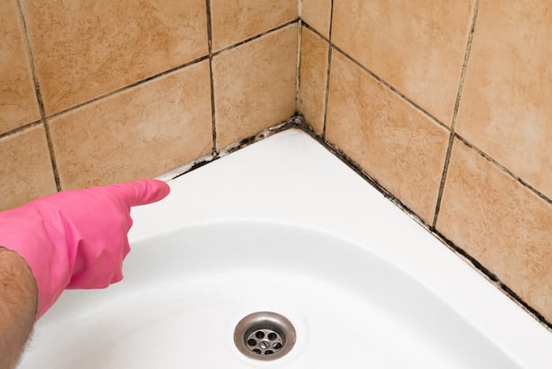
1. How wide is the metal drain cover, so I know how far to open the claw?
approximately 0.07 meters
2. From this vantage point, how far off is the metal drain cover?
approximately 1.41 meters
